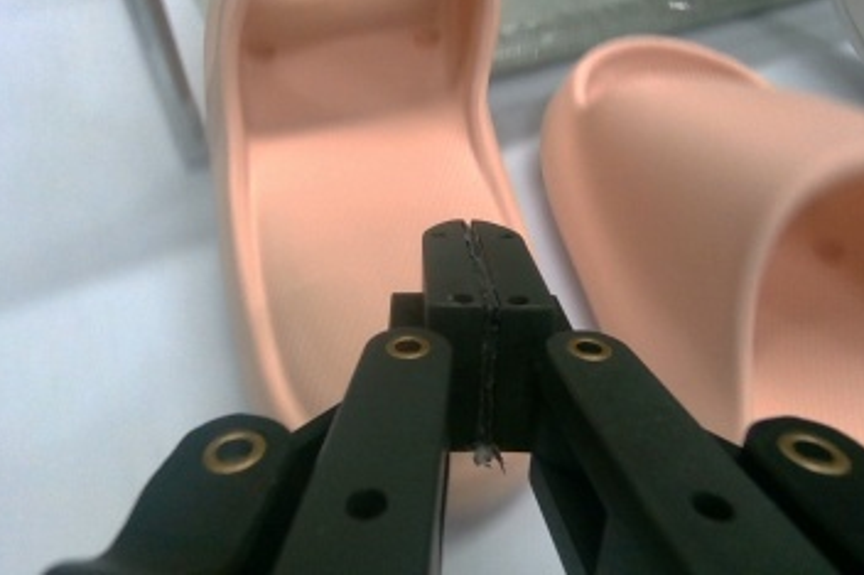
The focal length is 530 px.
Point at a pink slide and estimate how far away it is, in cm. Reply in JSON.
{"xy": [354, 141], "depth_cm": 20.6}
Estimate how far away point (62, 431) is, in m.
0.146
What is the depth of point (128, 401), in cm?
15.2
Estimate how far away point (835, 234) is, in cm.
16.6
